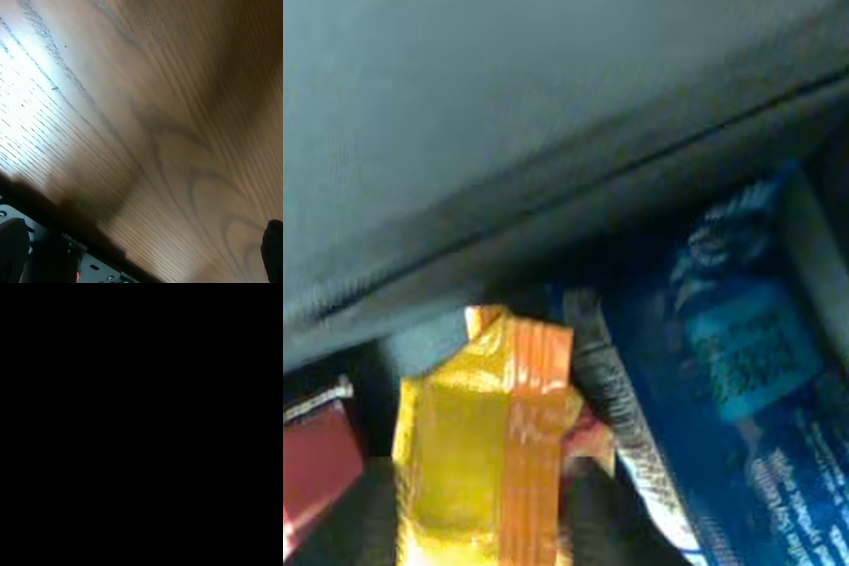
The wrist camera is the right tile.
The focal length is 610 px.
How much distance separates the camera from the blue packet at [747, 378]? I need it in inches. Its depth is about 4.0 in.
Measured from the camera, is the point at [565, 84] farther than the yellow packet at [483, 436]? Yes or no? no
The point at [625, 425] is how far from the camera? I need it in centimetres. About 10.7 cm from the camera.
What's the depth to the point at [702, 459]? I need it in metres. I'd say 0.102 m.
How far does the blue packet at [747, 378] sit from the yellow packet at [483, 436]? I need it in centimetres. 4.3 cm
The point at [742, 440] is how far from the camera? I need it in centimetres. Its depth is about 10.1 cm.
